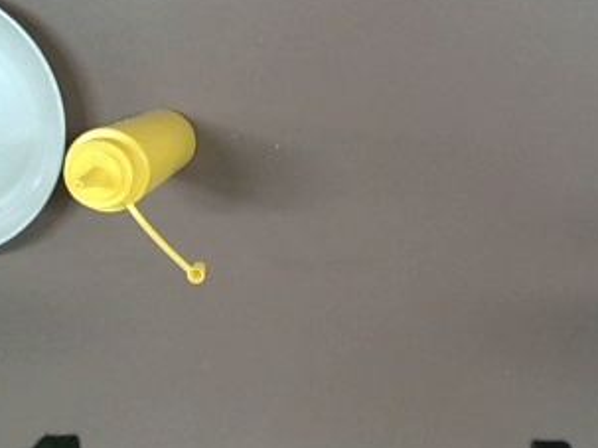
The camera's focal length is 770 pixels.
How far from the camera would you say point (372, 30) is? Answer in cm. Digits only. 53.9
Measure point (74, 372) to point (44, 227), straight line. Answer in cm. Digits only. 11.7
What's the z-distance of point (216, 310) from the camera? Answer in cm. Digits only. 60.0
